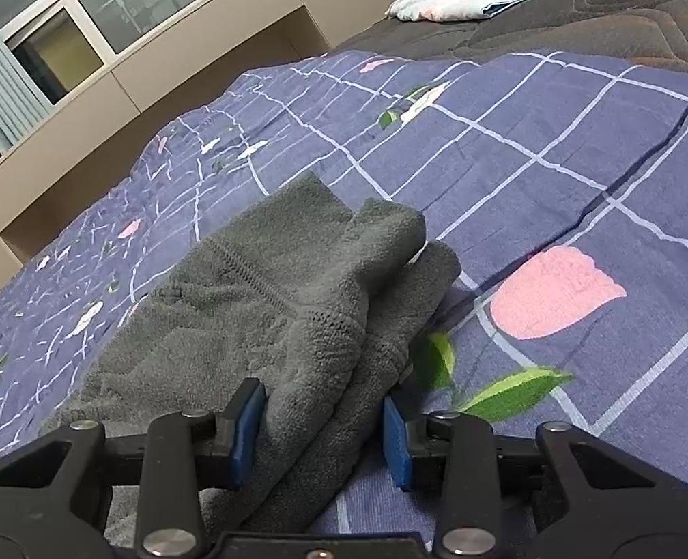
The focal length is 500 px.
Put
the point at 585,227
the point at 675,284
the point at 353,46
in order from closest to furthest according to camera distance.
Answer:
1. the point at 675,284
2. the point at 585,227
3. the point at 353,46

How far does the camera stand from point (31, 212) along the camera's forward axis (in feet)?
5.540

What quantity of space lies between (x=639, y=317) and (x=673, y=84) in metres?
0.131

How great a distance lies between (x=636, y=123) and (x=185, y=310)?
19.4cm

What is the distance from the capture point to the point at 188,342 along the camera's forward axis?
0.163 meters

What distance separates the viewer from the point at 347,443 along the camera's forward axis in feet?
0.400

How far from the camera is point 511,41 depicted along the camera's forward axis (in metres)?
0.492

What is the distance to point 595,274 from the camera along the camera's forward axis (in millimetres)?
142

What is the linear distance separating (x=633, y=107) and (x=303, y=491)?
0.199 m

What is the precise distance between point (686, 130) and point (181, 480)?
201 mm

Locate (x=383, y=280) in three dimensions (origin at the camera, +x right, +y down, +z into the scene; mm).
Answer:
(11, 0, 141)

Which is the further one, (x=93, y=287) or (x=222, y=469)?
(x=93, y=287)

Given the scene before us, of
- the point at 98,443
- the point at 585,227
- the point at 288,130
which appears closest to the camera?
the point at 98,443

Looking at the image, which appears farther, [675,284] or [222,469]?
[675,284]

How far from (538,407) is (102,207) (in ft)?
3.445

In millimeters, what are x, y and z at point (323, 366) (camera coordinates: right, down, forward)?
(-5, 21, 124)

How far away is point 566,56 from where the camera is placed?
250 millimetres

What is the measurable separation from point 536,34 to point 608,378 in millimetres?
481

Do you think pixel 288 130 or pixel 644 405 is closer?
pixel 644 405

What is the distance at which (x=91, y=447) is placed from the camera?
0.258 feet

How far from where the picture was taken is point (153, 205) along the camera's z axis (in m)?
0.660

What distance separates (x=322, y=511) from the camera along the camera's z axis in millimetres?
120

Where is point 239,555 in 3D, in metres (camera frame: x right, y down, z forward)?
(-0.012, 0.033, 0.054)
